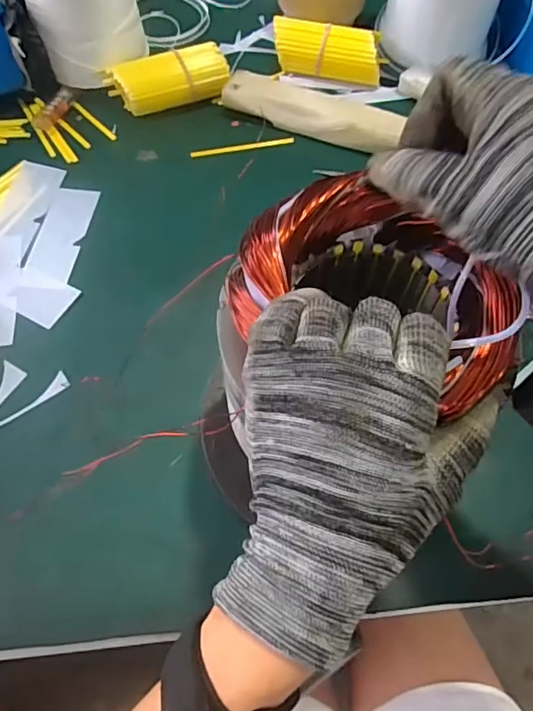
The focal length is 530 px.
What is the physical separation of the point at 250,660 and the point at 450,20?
2.073ft

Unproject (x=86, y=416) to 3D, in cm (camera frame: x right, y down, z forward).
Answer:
(-14.0, 4.7, 41.1)

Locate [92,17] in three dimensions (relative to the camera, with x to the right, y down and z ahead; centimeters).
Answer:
(-17.3, -33.6, 52.7)

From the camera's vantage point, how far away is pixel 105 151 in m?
0.551

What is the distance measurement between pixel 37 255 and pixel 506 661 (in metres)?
1.022

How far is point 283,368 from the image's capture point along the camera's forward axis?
0.670 feet

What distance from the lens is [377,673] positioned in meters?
0.520

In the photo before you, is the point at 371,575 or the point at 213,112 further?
the point at 213,112

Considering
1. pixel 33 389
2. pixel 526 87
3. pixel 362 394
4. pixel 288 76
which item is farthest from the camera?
pixel 288 76

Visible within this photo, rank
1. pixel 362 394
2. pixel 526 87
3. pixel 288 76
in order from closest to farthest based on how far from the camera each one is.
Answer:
1. pixel 362 394
2. pixel 526 87
3. pixel 288 76

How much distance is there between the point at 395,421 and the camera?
0.187 meters

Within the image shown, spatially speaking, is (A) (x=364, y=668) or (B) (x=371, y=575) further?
(A) (x=364, y=668)

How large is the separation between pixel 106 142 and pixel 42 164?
6.9 cm

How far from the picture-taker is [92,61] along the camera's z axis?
0.551m

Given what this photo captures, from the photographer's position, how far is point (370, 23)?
644 millimetres

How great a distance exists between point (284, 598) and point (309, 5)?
0.644 m

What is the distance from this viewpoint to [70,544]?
371 millimetres

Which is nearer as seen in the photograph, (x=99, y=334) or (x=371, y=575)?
(x=371, y=575)

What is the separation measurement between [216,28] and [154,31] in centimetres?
7.6

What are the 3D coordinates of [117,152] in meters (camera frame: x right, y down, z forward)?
(-0.154, -0.210, 0.549)

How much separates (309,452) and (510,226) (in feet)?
0.388

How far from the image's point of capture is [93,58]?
551 millimetres

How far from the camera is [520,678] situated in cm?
93.2
